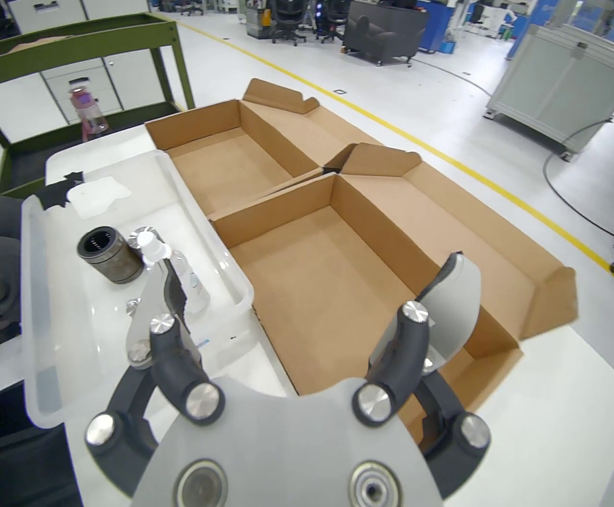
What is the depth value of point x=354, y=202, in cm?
37.0 centimeters.
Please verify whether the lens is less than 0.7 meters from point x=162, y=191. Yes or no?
Yes.
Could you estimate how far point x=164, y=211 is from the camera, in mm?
408 millimeters.
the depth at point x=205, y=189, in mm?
439 millimeters.
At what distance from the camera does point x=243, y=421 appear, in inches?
2.1 inches.
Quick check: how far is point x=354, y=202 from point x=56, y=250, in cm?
46.8 centimeters.
